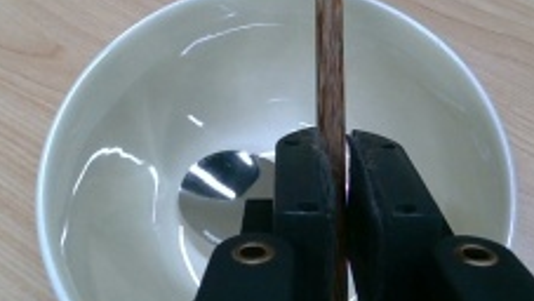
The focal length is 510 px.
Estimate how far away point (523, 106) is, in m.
0.222
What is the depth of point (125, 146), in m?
0.160
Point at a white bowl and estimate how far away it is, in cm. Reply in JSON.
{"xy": [137, 144], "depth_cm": 16.5}
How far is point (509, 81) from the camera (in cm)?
22.8
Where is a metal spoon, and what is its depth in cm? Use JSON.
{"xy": [222, 172], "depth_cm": 18.2}
